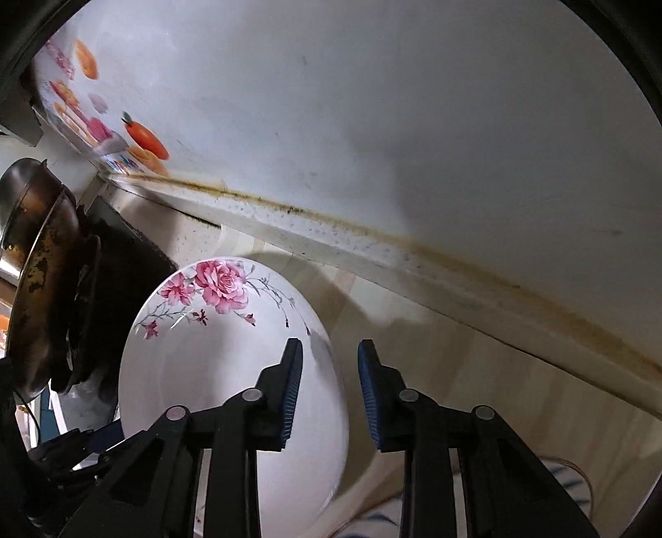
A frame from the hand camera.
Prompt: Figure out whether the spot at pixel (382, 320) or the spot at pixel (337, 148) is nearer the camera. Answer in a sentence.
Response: The spot at pixel (337, 148) is closer to the camera.

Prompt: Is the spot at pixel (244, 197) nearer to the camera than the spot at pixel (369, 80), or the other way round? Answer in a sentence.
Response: That's the spot at pixel (369, 80).

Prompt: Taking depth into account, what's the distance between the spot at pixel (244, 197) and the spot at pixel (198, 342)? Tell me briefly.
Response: Around 10.8 centimeters, point to point.

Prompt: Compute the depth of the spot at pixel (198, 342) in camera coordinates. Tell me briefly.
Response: Approximately 16.5 centimeters.

